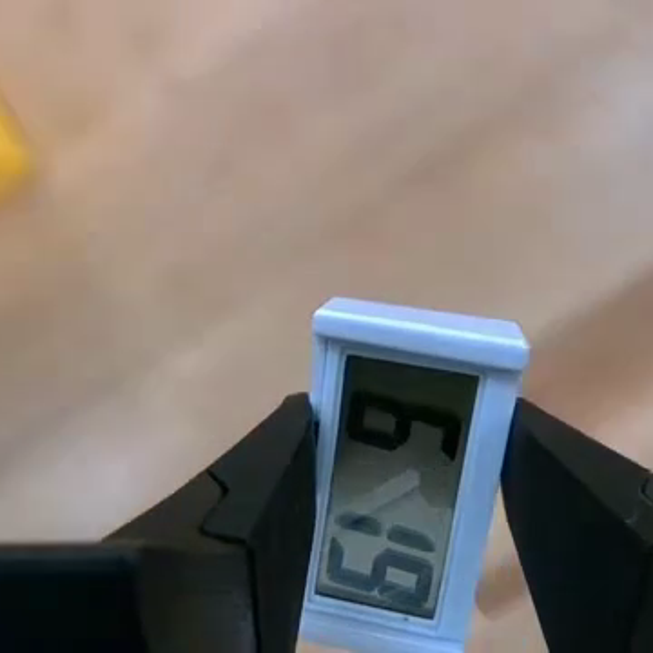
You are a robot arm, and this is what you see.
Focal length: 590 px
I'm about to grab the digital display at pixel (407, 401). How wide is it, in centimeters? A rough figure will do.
2 cm

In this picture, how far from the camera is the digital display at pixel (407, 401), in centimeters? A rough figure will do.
10 cm

